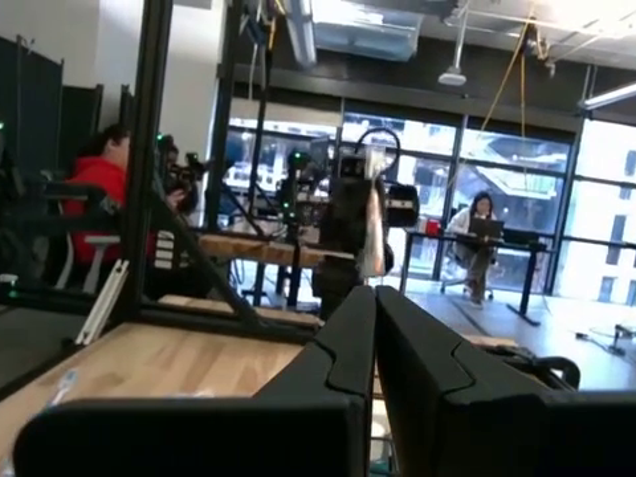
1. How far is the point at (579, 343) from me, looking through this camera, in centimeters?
339.6 centimeters
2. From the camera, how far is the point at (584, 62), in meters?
4.353 meters
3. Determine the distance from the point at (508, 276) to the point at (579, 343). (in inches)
45.6 inches
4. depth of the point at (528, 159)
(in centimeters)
455.9 centimeters
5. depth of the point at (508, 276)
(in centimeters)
445.2 centimeters
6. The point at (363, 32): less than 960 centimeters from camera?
Yes
